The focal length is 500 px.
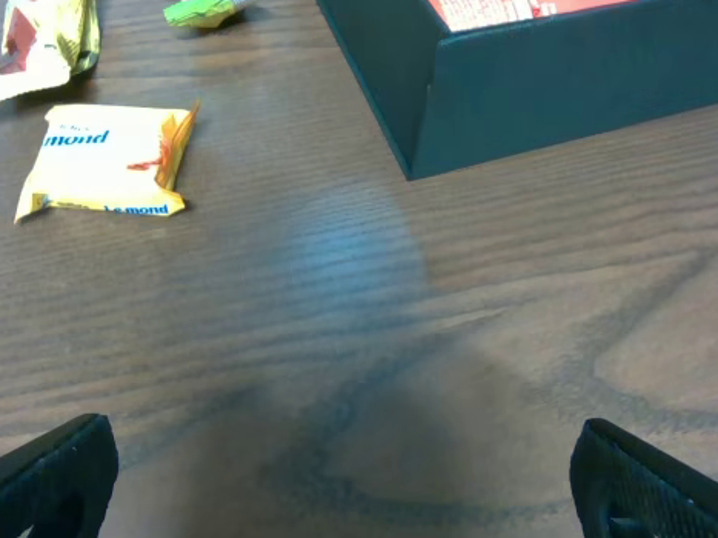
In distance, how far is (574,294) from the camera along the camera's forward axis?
0.711 ft

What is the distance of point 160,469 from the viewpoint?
17.3 cm

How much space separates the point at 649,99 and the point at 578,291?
4.43 inches

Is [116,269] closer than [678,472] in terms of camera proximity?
No

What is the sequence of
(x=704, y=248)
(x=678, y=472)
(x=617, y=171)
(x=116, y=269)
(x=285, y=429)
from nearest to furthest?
(x=678, y=472) → (x=285, y=429) → (x=116, y=269) → (x=704, y=248) → (x=617, y=171)

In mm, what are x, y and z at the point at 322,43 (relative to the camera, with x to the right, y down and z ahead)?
(-22, -134, 296)

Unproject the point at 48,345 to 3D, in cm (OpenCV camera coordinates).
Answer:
(-12.4, 3.0, 19.3)

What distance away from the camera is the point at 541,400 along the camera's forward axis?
19.3 cm

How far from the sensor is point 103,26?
29.6 centimetres

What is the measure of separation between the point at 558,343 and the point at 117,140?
0.207 meters

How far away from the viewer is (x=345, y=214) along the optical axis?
0.763 feet

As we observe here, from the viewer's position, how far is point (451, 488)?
17.5 centimetres

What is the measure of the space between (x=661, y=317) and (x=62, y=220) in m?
0.268

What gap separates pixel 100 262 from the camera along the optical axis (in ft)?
0.700

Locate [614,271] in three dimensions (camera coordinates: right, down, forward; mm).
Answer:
(112, 1, 224)

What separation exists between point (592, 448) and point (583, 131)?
209 mm

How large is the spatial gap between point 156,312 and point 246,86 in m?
0.141

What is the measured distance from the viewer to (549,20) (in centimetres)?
18.4

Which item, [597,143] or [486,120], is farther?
[597,143]

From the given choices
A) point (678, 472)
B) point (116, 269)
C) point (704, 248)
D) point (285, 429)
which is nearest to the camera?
point (678, 472)

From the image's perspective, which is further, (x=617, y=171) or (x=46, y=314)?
(x=617, y=171)

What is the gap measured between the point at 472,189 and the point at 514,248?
0.119 feet

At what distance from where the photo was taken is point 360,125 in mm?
262
